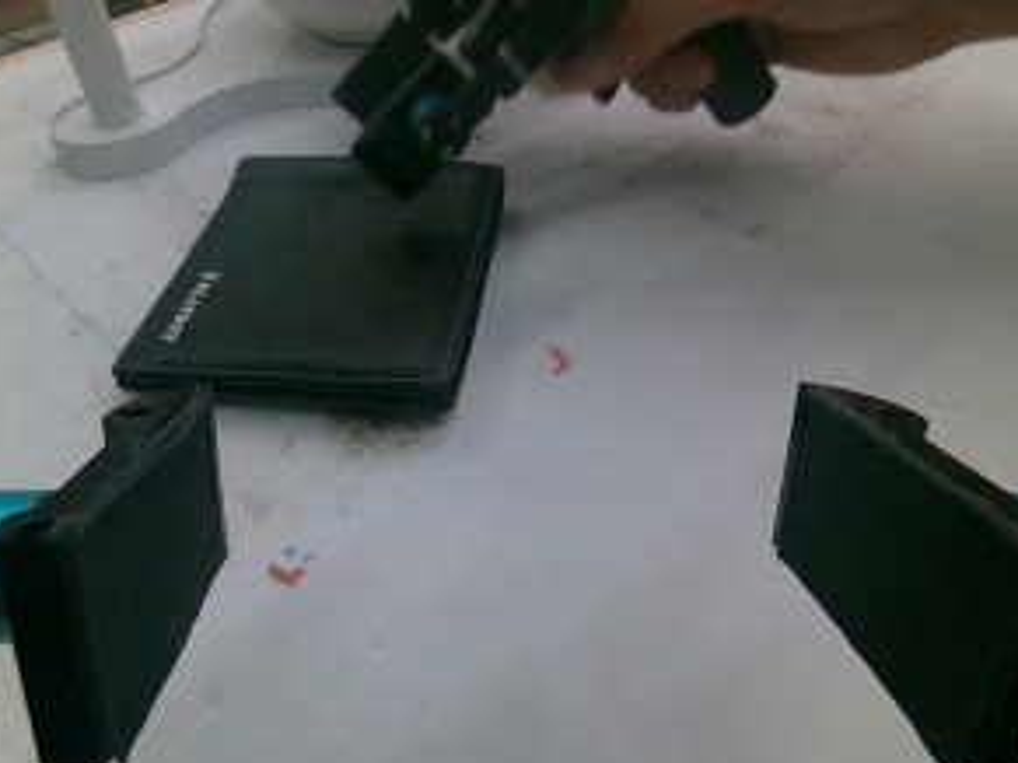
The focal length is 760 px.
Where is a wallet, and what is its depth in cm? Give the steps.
Location: (316, 306)
Edge pixels: (180, 270), (480, 292)
Size in the image = √((480 − 180)² + (292 − 270)²) = 301 px
Actual size ≈ 9.7 cm
Depth = focal length × actual size / size in the image = 760 × 9.7 / 301 = 24.5 cm
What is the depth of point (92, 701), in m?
0.071
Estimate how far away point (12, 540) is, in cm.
6.8
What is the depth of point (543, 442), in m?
0.203
